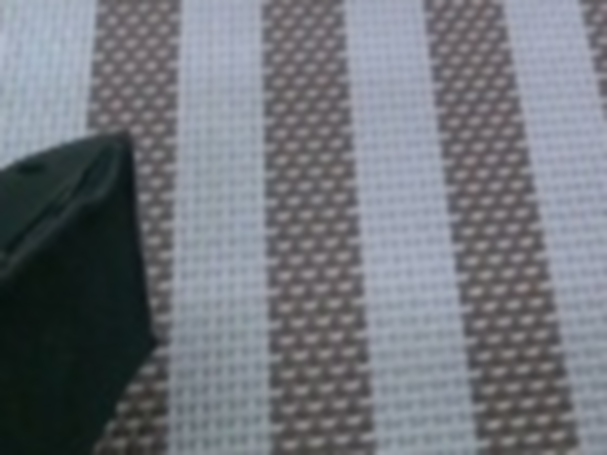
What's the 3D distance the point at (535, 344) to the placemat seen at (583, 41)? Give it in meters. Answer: Estimated: 0.045 meters.
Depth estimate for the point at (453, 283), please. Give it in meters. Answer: Roughly 0.115 meters.
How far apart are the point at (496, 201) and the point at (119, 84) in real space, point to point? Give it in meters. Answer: Somewhere around 0.053 meters.
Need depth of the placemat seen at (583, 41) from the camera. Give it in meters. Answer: 0.127 meters from the camera.
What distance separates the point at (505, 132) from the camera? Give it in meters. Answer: Roughly 0.122 meters from the viewpoint.
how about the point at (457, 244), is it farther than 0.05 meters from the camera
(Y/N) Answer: Y
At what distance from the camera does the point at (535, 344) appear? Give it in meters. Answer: Its depth is about 0.111 meters.
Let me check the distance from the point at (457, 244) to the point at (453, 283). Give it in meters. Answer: That's roughly 0.005 meters.
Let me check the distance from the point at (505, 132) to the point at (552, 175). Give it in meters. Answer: 0.009 meters
